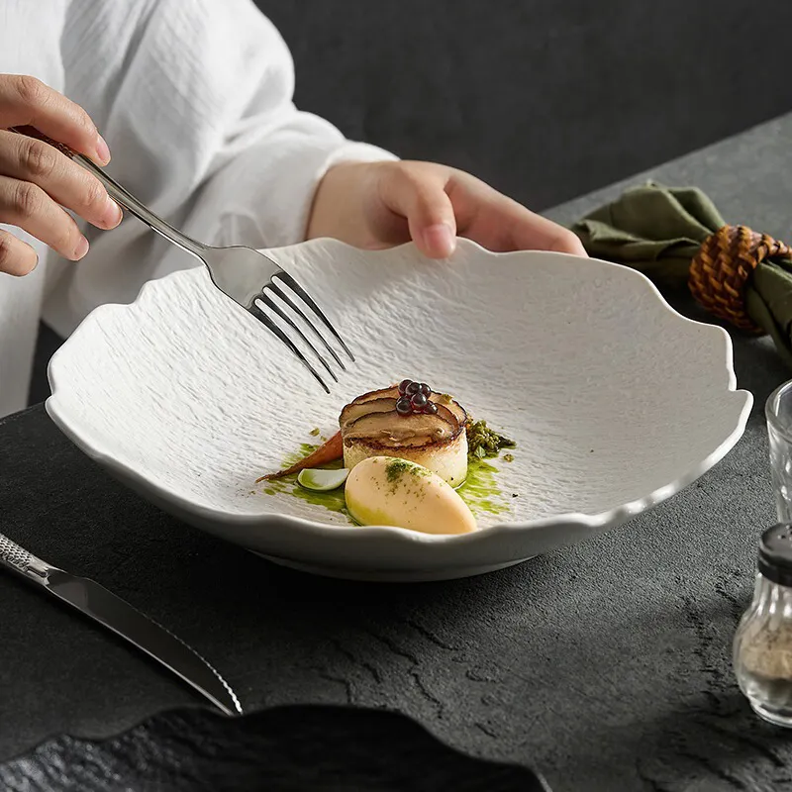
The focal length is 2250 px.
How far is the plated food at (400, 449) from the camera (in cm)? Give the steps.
Edges: (258, 481), (515, 444)
Real span ≈ 9.7 cm
Apparent span = √((515 - 258)² + (481 - 444)²) = 260 px
Depth = focal length × real span / apparent span = 2250 × 9.7 / 260 = 83.9 cm
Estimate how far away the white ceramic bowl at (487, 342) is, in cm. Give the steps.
Edges: (48, 408), (750, 408)
Real span ≈ 27.6 cm
Apparent span = 750 - 48 = 702 px
Depth = focal length × real span / apparent span = 2250 × 27.6 / 702 = 88.5 cm
